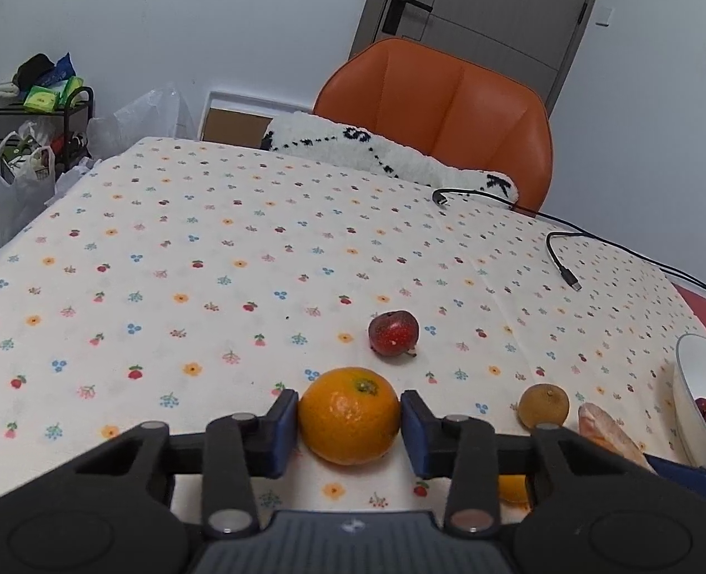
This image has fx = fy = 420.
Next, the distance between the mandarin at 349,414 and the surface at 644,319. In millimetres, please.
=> 385 millimeters.
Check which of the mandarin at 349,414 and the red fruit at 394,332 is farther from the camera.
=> The red fruit.
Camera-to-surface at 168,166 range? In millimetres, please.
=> 328 millimeters.
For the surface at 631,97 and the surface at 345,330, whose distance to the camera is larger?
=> The surface at 631,97.
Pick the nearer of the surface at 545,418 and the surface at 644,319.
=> The surface at 545,418.
